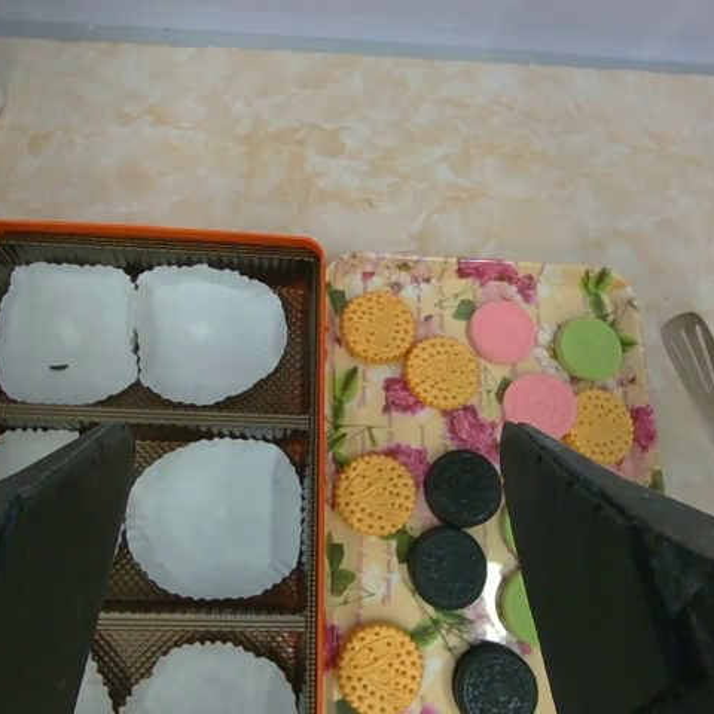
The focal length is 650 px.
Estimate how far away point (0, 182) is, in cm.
43.5
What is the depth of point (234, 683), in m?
0.348
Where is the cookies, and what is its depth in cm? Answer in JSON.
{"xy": [375, 494], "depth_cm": 37.9}
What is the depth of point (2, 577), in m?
0.089
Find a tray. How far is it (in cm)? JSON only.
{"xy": [417, 275], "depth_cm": 43.6}
